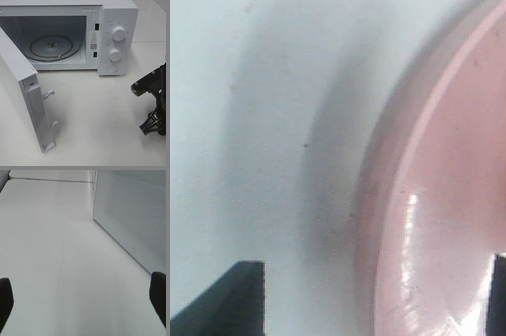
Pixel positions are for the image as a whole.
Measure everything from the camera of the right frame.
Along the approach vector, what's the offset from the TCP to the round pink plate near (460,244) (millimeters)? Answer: Estimated 63 millimeters.
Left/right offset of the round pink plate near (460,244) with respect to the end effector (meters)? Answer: Best guess: 0.032 meters right.
